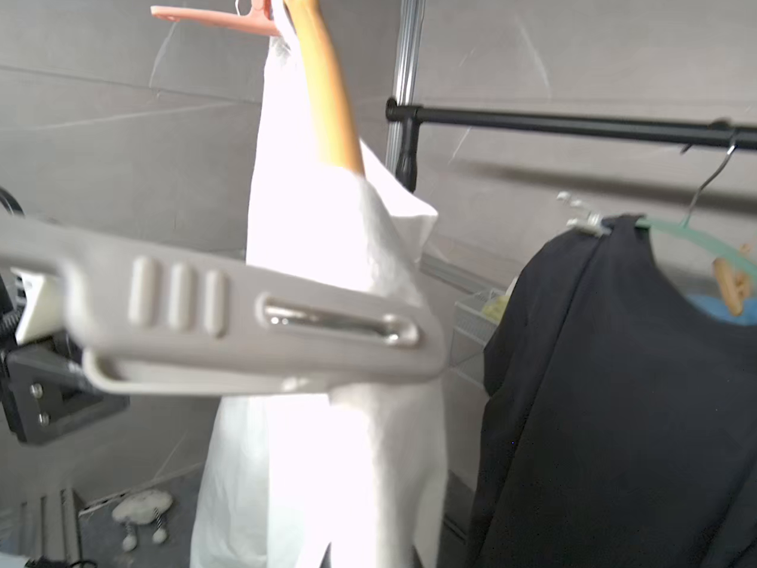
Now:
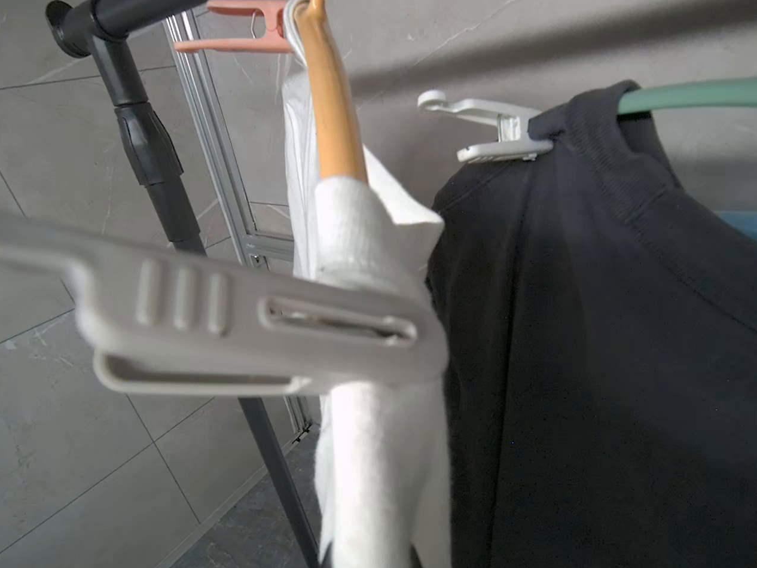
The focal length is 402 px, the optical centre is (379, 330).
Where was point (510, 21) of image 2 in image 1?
[613, 170]
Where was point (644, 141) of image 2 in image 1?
[643, 239]
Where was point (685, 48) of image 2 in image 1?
[703, 215]
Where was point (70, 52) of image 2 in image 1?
[388, 119]
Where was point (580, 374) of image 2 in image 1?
[594, 333]
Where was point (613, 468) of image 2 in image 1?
[597, 378]
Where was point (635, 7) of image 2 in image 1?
[681, 186]
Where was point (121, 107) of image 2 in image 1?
[403, 152]
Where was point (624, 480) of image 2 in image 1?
[601, 383]
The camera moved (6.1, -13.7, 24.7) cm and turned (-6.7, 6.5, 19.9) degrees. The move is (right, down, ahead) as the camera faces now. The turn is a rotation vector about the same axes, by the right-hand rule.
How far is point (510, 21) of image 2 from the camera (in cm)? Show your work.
Match in image 1: (613, 170)
Lens distortion: small, but non-square pixels can throw off triangulation
Depth by eye ≈ 34.0 cm
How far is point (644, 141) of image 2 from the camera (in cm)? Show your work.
Match in image 1: (643, 239)
Lens distortion: small, but non-square pixels can throw off triangulation
Depth by eye ≈ 15.9 cm
